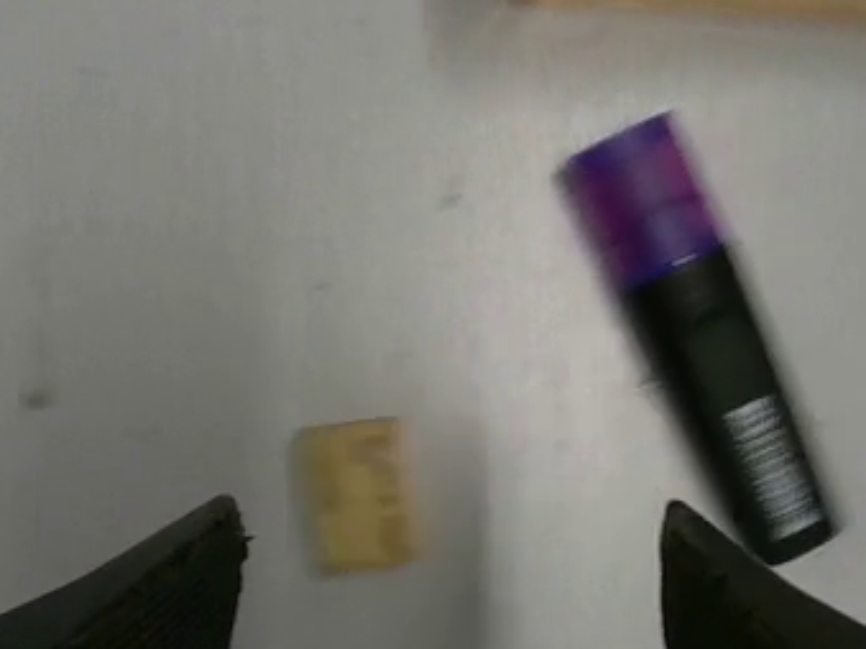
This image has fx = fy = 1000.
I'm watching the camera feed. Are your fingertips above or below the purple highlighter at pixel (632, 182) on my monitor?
below

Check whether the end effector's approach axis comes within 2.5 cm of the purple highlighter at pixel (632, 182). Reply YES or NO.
NO

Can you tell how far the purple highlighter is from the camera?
22.0 cm

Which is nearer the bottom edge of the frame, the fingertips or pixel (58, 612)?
pixel (58, 612)

